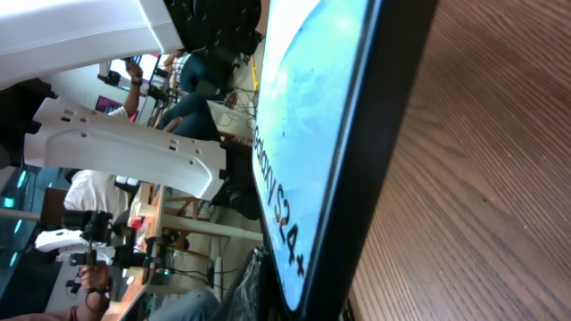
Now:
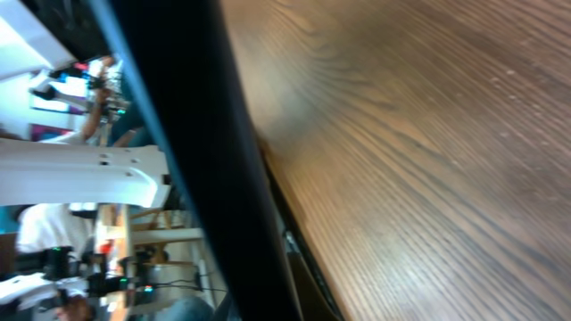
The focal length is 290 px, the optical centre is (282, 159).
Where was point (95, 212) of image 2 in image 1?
[135, 188]
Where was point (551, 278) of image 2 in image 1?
out of view
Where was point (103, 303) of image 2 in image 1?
[123, 274]
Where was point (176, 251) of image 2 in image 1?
[196, 242]
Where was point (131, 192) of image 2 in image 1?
[188, 179]
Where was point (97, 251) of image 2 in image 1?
[129, 224]
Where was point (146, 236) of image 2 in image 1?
[174, 221]
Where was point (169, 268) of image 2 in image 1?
[186, 257]
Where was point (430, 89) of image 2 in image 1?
[510, 145]
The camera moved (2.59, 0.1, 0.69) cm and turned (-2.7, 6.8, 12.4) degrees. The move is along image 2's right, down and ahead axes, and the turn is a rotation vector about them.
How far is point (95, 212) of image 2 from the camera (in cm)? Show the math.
Same point in image 1: (135, 188)
Lens distortion: small
Corrected for the turn = (135, 188) rotated by (2.7, -6.8, -12.4) degrees = (99, 213)
Parallax in x = 99 - 95 = 4 px, too small to triangulate
Estimated depth ≈ 185.2 cm
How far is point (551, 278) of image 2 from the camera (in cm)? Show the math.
Same point in image 1: out of view, so can't triangulate
Estimated depth ≈ 19.6 cm
